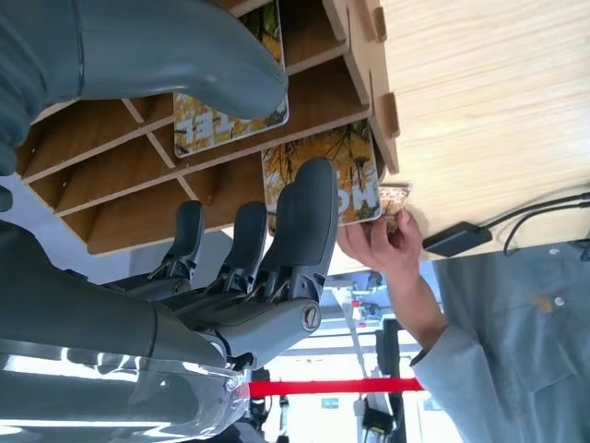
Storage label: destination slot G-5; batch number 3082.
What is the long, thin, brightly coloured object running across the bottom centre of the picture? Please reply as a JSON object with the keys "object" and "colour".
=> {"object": "bar or strip", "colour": "red"}
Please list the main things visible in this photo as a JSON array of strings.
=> ["robot hand", "wooden shelf with compartments", "cards with autumn tree pictures", "light wooden table", "person's hand", "grey sleeve", "black cable", "red bar"]
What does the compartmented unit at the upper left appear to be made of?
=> Wood or wood-based board.
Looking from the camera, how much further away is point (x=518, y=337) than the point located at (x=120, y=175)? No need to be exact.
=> About 478 mm
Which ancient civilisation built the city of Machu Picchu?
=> Machu Picchu was built by the Inca civilisation, although it dates from the fifteenth century rather than from antiquity.
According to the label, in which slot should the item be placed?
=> The item should be placed in slot G-5.
